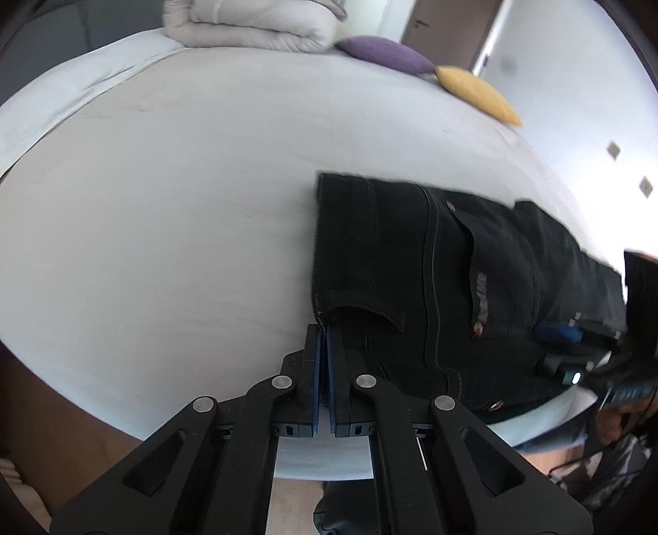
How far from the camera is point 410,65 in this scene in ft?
2.768

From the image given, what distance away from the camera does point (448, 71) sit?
2.682 feet

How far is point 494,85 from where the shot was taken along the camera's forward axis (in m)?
2.038

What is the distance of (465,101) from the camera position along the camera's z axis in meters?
0.824

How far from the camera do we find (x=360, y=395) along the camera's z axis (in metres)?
0.081

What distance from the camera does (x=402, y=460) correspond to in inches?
1.87

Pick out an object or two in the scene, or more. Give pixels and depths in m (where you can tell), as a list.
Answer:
- purple pillow (386, 54): 0.813 m
- white bed (185, 214)
- yellow pillow (477, 95): 0.795 m
- folded beige duvet (255, 24)

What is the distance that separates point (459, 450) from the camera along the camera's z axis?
49 millimetres

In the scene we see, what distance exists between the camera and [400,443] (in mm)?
54
